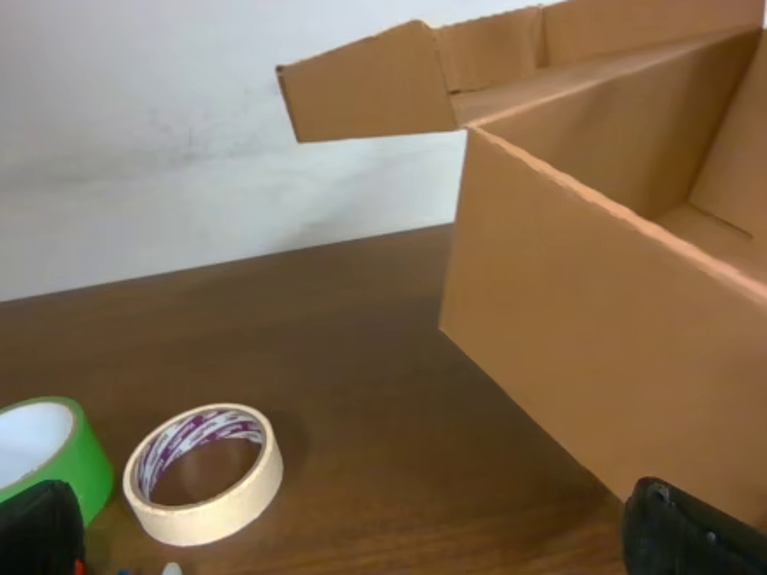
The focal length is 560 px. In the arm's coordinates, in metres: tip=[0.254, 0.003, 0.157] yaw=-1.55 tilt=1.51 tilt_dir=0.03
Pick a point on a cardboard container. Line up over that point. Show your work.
Cardboard container: pixel (676, 300)
Spot straight below the gripper: below the image
Error right in the image ~ 0.083 m
Error up in the image ~ 0.061 m
Image right, in the arm's axes = (cos(yaw), sin(yaw)) = (cos(-1.55), sin(-1.55)) = (0.021, -1.000)
Image up, in the arm's axes = (-sin(yaw), cos(yaw)) = (1.000, 0.021)
Move = error right * image right + error up * image up = 0.083 * (0.021, -1.000) + 0.061 * (1.000, 0.021) = (0.063, -0.082) m
Target = tip + move = (0.254, 0.003) + (0.063, -0.082) = (0.317, -0.079) m
Length of the move = sqrt(0.063**2 + (-0.082)**2) = 0.103 m
Lined up before the move (within 0.02 m)? 0.103 >= 0.02, so no
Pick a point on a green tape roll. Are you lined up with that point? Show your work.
Green tape roll: pixel (30, 445)
Spot straight below the gripper: below the image
Error right in the image ~ -0.239 m
Error up in the image ~ 0.202 m
Image right, in the arm's axes = (cos(yaw), sin(yaw)) = (cos(-1.55), sin(-1.55)) = (0.021, -1.000)
Image up, in the arm's axes = (-sin(yaw), cos(yaw)) = (1.000, 0.021)
Move = error right * image right + error up * image up = -0.239 * (0.021, -1.000) + 0.202 * (1.000, 0.021) = (0.197, 0.243) m
Target = tip + move = (0.254, 0.003) + (0.197, 0.243) = (0.451, 0.246) m
Length of the move = sqrt(0.197**2 + 0.243**2) = 0.313 m
Lined up (within 0.02 m)? 0.313 >= 0.02, so no
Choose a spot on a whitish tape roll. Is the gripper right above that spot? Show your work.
Whitish tape roll: pixel (184, 525)
Spot straight below the gripper: below the image
Error right in the image ~ -0.119 m
Error up in the image ~ 0.135 m
Image right, in the arm's axes = (cos(yaw), sin(yaw)) = (cos(-1.55), sin(-1.55)) = (0.021, -1.000)
Image up, in the arm's axes = (-sin(yaw), cos(yaw)) = (1.000, 0.021)
Move = error right * image right + error up * image up = -0.119 * (0.021, -1.000) + 0.135 * (1.000, 0.021) = (0.133, 0.122) m
Target = tip + move = (0.254, 0.003) + (0.133, 0.122) = (0.387, 0.125) m
Length of the move = sqrt(0.133**2 + 0.122**2) = 0.180 m
Lined up (within 0.02 m)? 0.180 >= 0.02, so no
